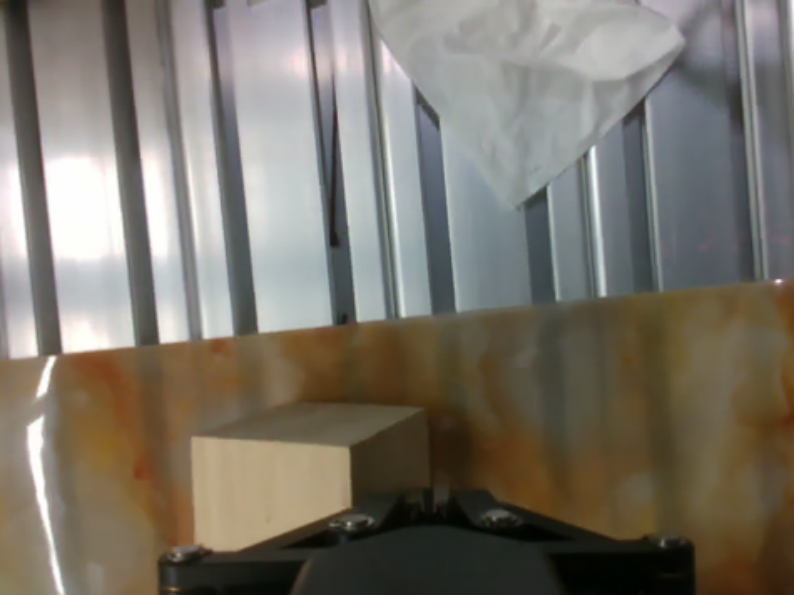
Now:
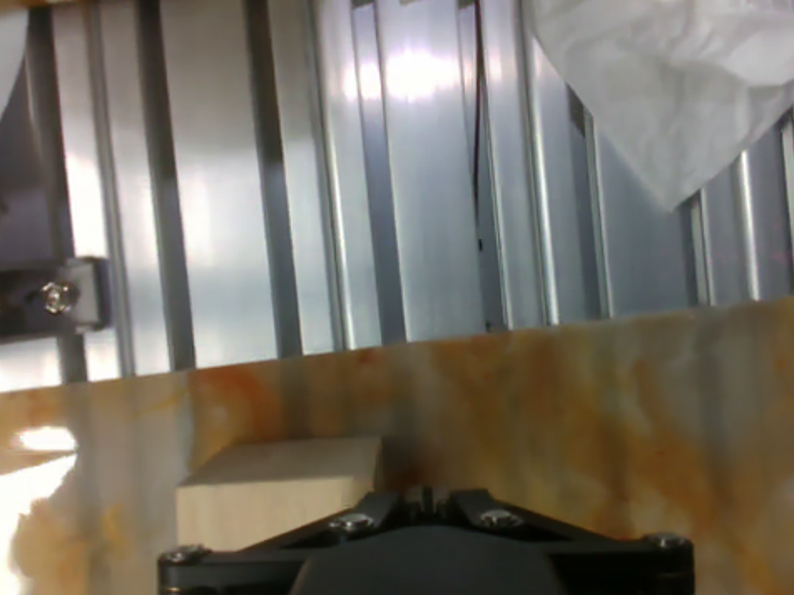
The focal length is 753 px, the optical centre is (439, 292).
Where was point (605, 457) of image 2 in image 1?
[448, 448]
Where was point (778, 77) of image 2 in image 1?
[618, 72]
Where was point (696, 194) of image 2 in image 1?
[541, 191]
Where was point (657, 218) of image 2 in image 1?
[502, 214]
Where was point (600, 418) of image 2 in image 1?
[444, 411]
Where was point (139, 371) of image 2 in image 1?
[12, 356]
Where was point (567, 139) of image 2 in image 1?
[414, 134]
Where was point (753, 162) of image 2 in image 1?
[602, 158]
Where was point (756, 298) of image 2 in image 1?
[602, 295]
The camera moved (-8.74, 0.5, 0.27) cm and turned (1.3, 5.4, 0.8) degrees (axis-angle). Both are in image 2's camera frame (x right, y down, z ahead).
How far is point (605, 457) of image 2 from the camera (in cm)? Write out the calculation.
In image 1: (448, 448)
Lens distortion: small
Without the rotation = (448, 448) rotated by (-1.3, -5.4, -0.8) degrees = (379, 467)
Shift in x = 379 - 605 = -226 px
Pixels from centre = 379 - 439 = -60 px
Depth = (focal length * move right - pixels from centre * move ahead) / shift = (753 * (-8.74) - (-60) * 0.27) / (-226) = (-6581.22 - (-16.2)) / (-226) = -6565.02 / (-226) = 29.0 cm
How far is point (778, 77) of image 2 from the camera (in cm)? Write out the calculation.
In image 1: (618, 72)
Lens distortion: small
Without the rotation = (618, 72) rotated by (-1.3, -5.4, -0.8) degrees = (541, 92)
Shift in x = 541 - 778 = -237 px
Pixels from centre = 541 - 439 = 102 px
Depth = (focal length * move right - pixels from centre * move ahead) / shift = (753 * (-8.74) - 102 * 0.27) / (-237) = (-6581.22 - 27.54) / (-237) = -6608.76 / (-237) = 27.9 cm
